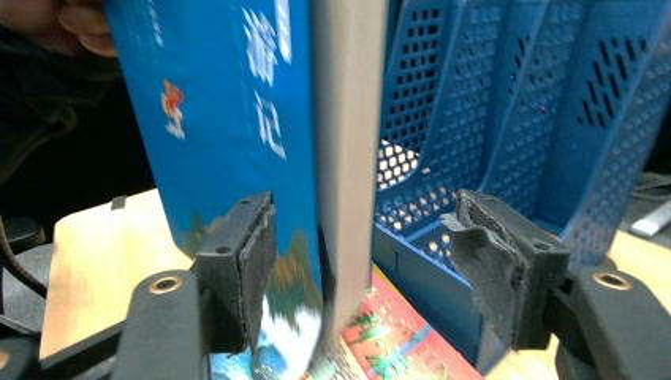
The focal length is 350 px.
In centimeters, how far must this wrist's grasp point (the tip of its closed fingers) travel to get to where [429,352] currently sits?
14.7

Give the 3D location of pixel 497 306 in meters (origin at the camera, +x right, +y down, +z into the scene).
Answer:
(0.038, 0.027, 0.079)

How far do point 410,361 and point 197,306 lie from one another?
0.189 metres

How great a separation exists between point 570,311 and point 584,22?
1.234ft

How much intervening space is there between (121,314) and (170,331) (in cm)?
38.4

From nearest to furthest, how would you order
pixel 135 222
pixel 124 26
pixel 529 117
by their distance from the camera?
pixel 124 26, pixel 529 117, pixel 135 222

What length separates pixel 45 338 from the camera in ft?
1.113

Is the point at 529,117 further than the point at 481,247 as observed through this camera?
Yes

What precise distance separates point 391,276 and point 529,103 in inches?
8.23

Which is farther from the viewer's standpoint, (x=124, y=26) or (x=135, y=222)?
(x=135, y=222)

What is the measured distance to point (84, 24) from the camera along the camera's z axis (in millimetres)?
214

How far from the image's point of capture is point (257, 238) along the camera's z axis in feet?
0.249

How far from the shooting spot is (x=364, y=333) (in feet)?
0.758

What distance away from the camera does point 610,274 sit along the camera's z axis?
0.210ft

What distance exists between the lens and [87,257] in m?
0.449

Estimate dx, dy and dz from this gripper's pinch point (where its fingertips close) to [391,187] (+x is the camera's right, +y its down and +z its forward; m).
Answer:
(0.053, -0.009, 0.262)

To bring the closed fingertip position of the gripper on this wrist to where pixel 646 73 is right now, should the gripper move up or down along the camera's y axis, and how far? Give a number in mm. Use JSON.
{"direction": "up", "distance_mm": 86}

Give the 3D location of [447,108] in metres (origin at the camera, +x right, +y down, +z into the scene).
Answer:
(0.126, -0.091, 0.385)

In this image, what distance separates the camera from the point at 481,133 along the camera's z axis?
441 millimetres

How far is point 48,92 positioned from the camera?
243 mm

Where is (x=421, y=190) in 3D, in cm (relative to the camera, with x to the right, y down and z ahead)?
(10.2, 0.1, 40.4)

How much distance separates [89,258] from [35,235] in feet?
0.218

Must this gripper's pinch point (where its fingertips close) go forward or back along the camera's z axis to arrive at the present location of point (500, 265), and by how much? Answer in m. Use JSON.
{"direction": "back", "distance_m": 0.036}

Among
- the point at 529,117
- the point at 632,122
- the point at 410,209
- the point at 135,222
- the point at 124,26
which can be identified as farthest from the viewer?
the point at 135,222

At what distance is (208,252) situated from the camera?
0.064m

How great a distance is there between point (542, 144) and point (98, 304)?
0.513 metres

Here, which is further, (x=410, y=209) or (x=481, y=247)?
(x=410, y=209)
